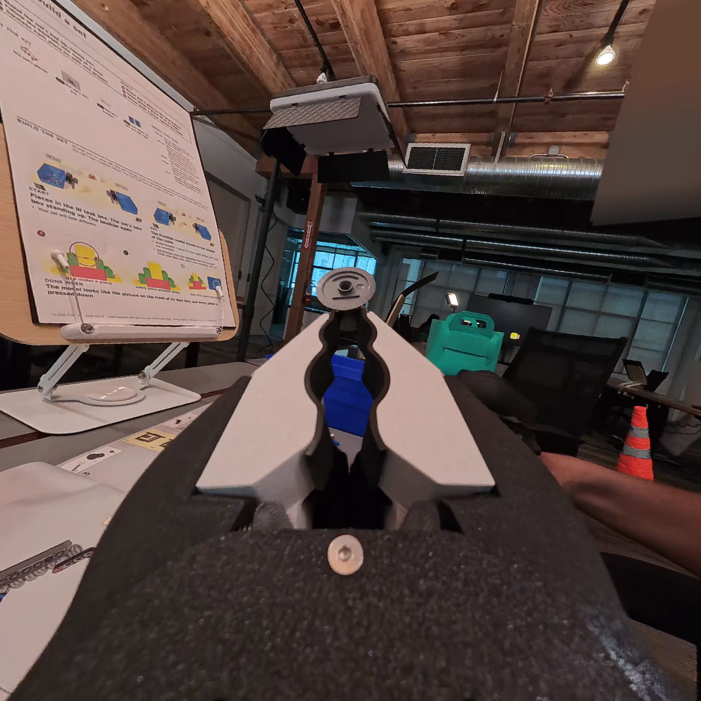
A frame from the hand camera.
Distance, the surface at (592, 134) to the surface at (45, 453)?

roughly 4.99 m

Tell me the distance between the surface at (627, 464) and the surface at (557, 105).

roughly 3.51 m

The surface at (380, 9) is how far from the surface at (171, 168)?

roughly 3.32 m

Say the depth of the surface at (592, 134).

roughly 3.32 m

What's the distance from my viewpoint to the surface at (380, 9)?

roughly 2.50 m

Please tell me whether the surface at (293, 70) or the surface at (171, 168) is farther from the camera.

the surface at (293, 70)

